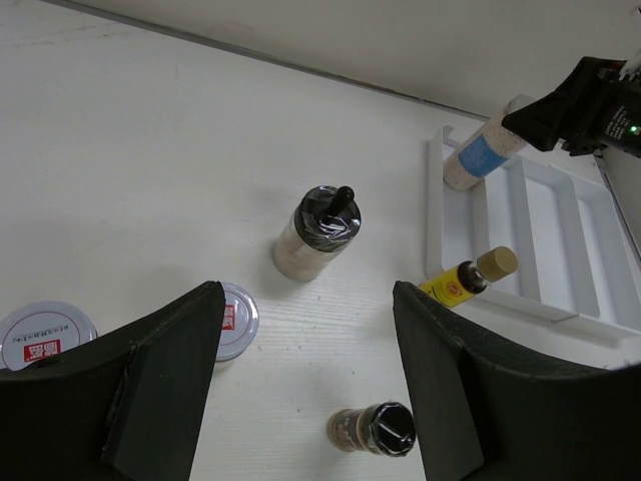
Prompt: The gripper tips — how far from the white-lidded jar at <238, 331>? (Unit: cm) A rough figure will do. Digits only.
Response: 18

